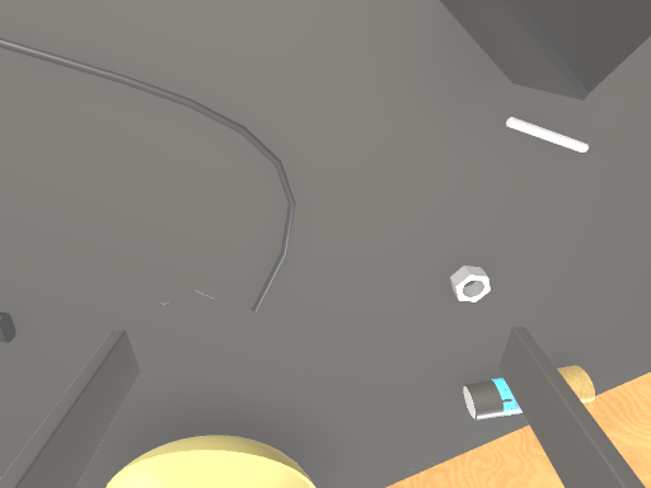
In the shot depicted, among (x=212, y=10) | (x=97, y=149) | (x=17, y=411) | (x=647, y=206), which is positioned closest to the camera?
(x=212, y=10)

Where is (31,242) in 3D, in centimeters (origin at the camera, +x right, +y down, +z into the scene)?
(-13.4, -0.1, 15.8)

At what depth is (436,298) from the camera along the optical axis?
186 millimetres

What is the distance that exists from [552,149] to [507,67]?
0.046 meters

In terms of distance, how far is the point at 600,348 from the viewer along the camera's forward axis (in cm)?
21.4

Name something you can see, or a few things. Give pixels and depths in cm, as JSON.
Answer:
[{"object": "nut", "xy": [472, 289], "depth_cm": 18.0}, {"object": "bowl", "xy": [212, 465], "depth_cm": 25.5}, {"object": "battery", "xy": [502, 402], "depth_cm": 20.7}]

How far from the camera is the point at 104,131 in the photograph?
0.442ft

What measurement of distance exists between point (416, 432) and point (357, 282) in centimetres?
14.7

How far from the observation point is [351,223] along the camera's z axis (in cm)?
16.0

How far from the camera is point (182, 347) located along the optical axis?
0.197 meters

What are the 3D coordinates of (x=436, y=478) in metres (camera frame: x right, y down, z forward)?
(0.134, 0.282, 0.417)

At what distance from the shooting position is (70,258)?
16.3cm

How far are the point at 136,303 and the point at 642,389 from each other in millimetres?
462

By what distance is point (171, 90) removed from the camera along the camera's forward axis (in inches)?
5.05

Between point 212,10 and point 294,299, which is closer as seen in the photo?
point 212,10

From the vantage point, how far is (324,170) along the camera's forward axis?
0.482 ft

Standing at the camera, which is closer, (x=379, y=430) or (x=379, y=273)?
(x=379, y=273)

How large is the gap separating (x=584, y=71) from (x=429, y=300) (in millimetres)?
122
